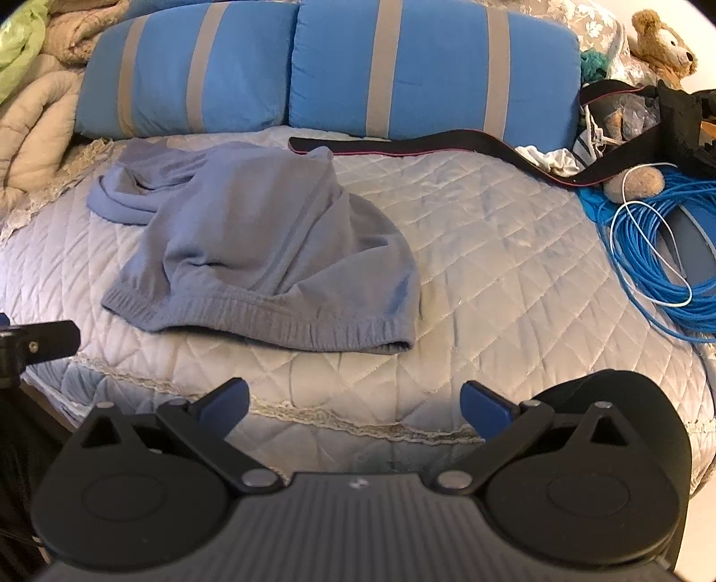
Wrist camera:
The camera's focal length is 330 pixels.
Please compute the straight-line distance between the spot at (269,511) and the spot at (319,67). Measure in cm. about 67.9 cm
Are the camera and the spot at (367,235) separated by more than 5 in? yes
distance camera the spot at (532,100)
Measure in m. about 0.478 m
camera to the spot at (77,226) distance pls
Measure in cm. about 37.9 cm
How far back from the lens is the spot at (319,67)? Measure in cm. about 51.9 cm
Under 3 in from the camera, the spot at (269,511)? yes
